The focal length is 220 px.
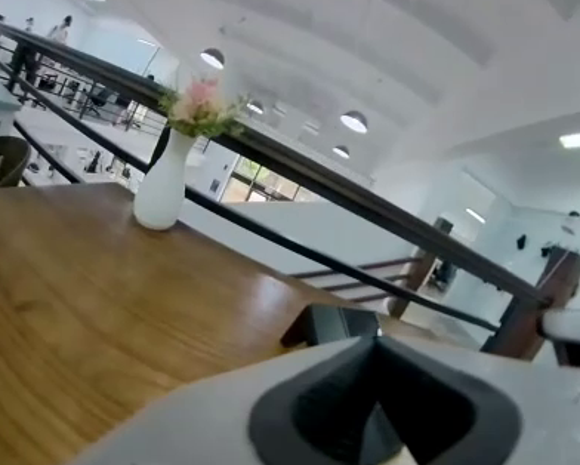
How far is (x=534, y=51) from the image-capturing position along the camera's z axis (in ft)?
3.235

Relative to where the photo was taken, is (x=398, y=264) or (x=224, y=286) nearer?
(x=224, y=286)

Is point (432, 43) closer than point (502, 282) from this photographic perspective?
No

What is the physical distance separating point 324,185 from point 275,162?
0.142 meters

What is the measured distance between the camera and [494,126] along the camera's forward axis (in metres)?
1.541

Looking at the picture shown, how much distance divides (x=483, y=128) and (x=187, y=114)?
9.282ft

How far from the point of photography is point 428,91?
3.112 metres

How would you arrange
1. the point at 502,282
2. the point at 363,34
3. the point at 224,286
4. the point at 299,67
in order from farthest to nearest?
the point at 299,67, the point at 363,34, the point at 502,282, the point at 224,286

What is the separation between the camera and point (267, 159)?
589 millimetres

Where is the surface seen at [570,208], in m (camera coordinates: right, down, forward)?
(3.810, -0.348, 1.523)

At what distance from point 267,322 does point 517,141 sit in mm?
2684

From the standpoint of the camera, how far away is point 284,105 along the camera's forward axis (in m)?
6.209

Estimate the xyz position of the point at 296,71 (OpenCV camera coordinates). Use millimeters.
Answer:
(-66, -3891, 4889)

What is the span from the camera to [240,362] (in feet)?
0.972

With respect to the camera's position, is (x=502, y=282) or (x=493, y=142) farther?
(x=493, y=142)

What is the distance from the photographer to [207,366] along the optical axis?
270 millimetres

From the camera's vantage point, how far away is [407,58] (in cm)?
280.3

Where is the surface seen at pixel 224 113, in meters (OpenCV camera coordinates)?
(-0.138, -0.226, 0.422)

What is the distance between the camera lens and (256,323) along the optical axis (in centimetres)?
38.3

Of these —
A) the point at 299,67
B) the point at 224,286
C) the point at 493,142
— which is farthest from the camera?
the point at 299,67

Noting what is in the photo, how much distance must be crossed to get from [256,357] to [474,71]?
4.189 meters

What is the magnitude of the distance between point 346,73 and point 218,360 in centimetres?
527.4

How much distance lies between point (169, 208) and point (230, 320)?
11.60 inches
